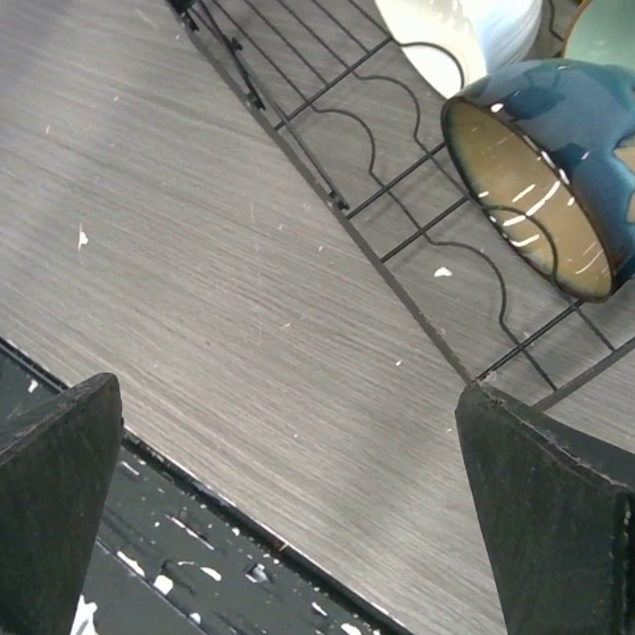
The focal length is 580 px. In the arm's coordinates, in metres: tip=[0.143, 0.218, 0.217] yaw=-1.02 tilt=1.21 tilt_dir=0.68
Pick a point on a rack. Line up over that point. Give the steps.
Rack: at (308, 58)
Where the gripper would land: (406, 458)
Gap right in the image: about -0.053 m
Gap up in the image: about 0.293 m
Image right, in the arm's axes = (cos(yaw), sin(yaw)) = (cos(-1.02), sin(-1.02)) = (0.523, -0.852)
Image up, in the arm's axes = (-sin(yaw), cos(yaw)) = (0.852, 0.523)
Move = gap right * image right + gap up * image up = -0.053 * (0.523, -0.852) + 0.293 * (0.852, 0.523) = (0.222, 0.198) m
Target = tip + move = (0.143, 0.218) + (0.222, 0.198) = (0.365, 0.416) m
Distance to move = sqrt(0.222^2 + 0.198^2) = 0.297 m
Lined up to begin with (within 0.02 m)? 0.297 >= 0.02, so no
